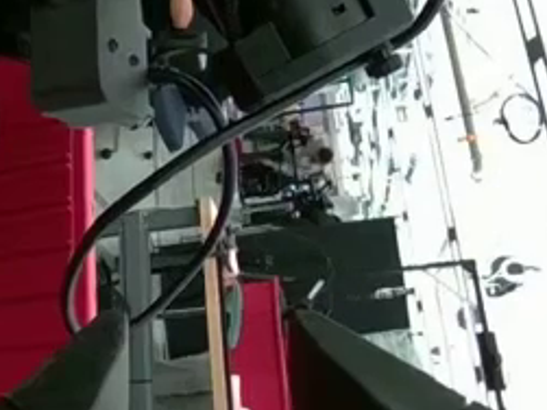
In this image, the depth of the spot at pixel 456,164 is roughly 4.21 meters.
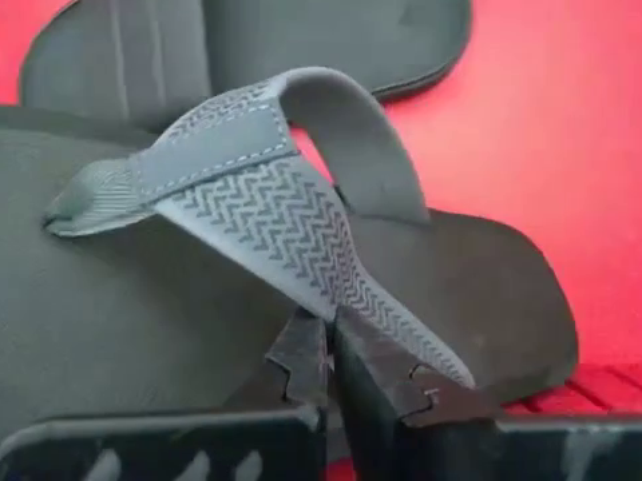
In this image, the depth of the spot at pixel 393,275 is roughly 0.17 meters.
